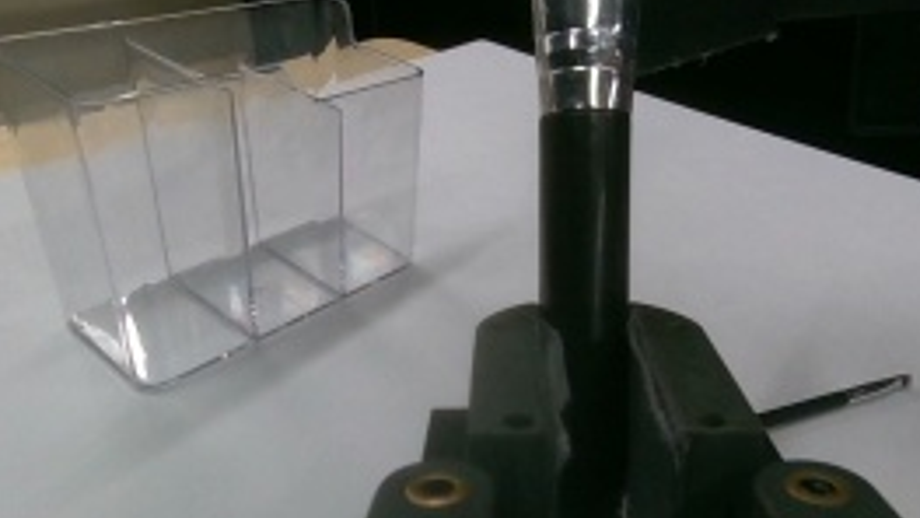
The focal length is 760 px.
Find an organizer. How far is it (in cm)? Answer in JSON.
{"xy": [215, 124], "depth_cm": 22.2}
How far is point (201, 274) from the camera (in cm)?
24.4
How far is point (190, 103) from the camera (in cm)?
21.3
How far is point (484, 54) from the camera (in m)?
0.585
